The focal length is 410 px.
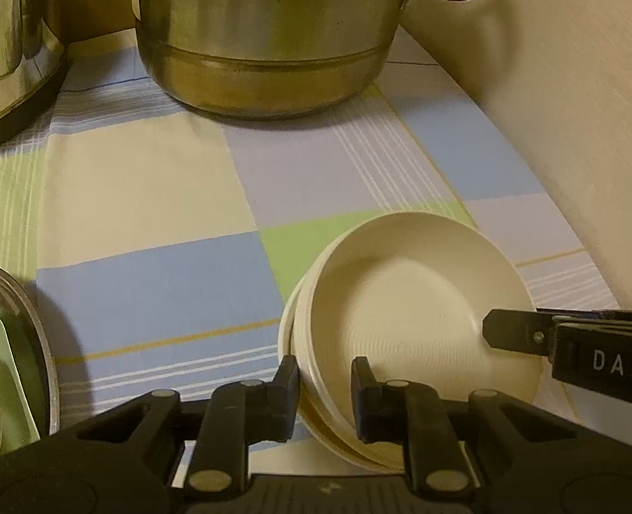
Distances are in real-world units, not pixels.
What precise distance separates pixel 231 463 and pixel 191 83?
315mm

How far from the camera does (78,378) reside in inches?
8.30

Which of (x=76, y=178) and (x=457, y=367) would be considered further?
(x=76, y=178)

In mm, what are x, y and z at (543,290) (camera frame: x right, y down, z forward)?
(189, 27, 299)

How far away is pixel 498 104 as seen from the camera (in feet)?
1.36

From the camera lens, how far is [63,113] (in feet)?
1.08

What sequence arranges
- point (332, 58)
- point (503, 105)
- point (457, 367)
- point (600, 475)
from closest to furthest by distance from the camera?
point (600, 475) → point (457, 367) → point (332, 58) → point (503, 105)

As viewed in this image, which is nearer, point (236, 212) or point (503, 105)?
point (236, 212)

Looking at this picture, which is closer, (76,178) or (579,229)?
(76,178)

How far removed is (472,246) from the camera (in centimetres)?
19.3

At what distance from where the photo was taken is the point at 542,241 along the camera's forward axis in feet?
1.08

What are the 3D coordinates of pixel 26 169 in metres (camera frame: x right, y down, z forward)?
(-0.260, -0.080, 0.290)

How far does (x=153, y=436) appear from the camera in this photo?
72 mm

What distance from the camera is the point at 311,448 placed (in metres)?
0.21

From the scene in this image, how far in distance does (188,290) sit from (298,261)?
7.8 centimetres

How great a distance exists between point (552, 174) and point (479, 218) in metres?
0.12

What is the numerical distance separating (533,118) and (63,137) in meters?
0.47

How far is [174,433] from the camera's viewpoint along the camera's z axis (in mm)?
86

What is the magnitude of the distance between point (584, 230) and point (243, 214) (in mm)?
326

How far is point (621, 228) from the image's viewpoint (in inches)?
11.79

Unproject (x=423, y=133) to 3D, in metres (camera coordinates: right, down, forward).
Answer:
(0.106, -0.123, 0.380)

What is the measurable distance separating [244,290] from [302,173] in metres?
0.12

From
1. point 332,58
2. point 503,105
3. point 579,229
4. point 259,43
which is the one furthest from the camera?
point 503,105
